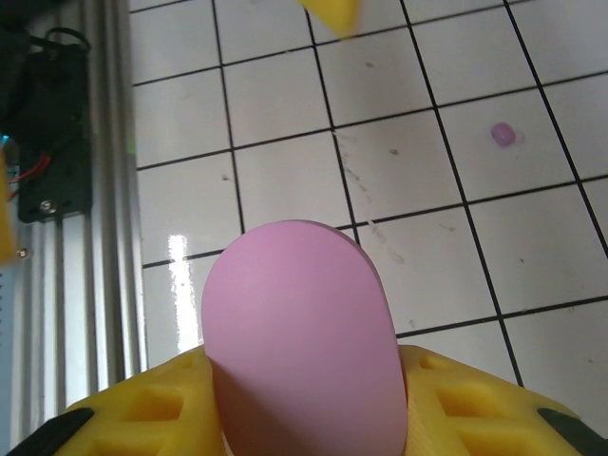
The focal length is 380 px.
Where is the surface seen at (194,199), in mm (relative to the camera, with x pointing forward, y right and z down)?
(358, -104, -31)

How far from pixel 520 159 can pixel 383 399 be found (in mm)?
334

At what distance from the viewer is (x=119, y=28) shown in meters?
0.422

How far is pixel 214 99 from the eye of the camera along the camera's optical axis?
0.385m

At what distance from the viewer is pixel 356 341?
75mm

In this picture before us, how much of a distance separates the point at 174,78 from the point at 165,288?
8.76 inches

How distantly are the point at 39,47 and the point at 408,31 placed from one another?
0.393 m

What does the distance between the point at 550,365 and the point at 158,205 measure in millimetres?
365

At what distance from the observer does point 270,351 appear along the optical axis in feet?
0.253

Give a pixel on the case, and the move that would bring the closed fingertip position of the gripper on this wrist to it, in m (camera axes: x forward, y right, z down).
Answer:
(299, 342), offset (-0.017, -0.003, -0.012)

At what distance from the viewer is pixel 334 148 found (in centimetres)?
35.7

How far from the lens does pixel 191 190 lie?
0.361 meters

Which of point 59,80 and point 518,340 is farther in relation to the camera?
point 59,80

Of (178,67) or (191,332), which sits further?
(178,67)

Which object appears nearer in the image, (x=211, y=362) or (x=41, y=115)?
(x=211, y=362)

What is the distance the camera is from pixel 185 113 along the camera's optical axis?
38.4cm

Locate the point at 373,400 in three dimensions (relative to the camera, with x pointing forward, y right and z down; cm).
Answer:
(7.3, 1.4, 3.3)

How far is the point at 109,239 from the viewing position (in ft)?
1.171
